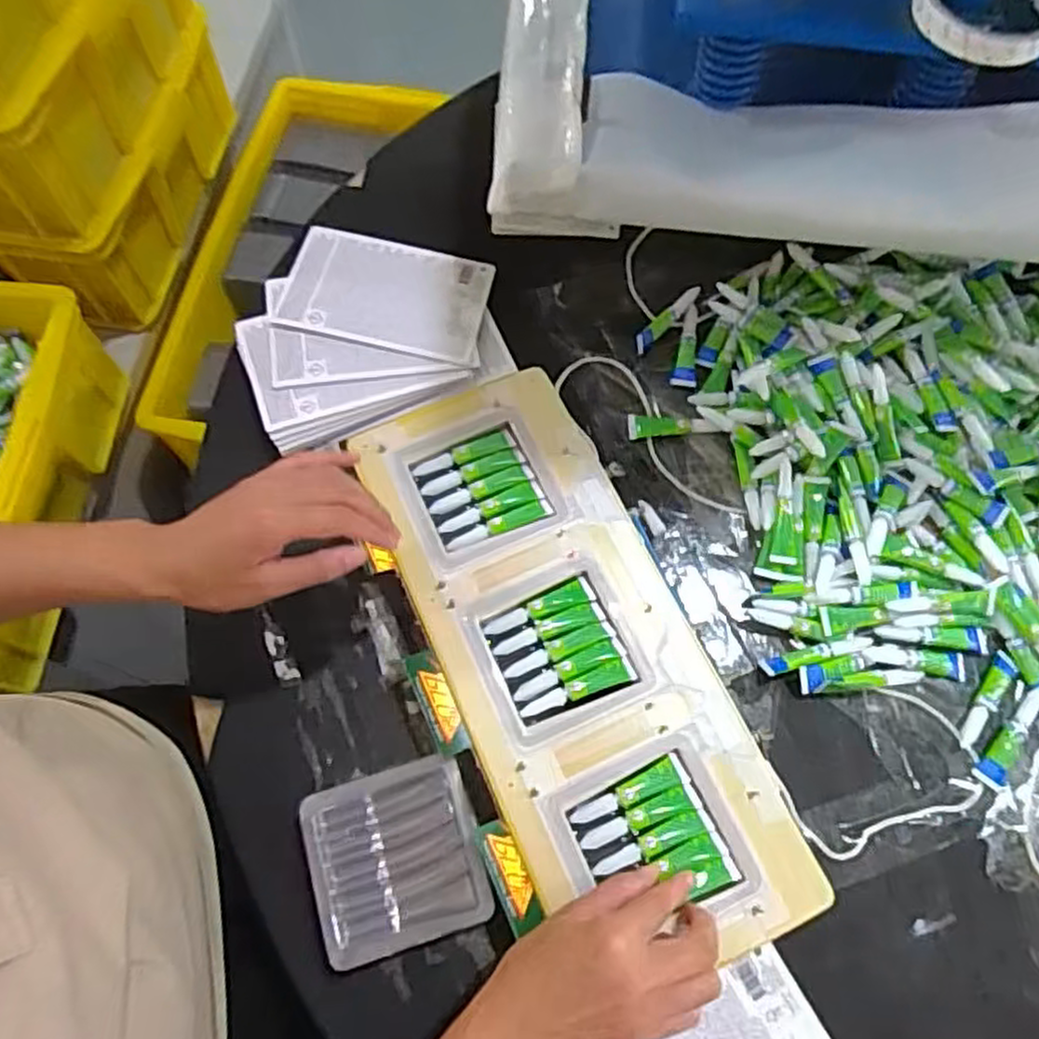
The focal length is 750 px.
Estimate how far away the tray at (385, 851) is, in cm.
47.7
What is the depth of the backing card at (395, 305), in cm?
64.8
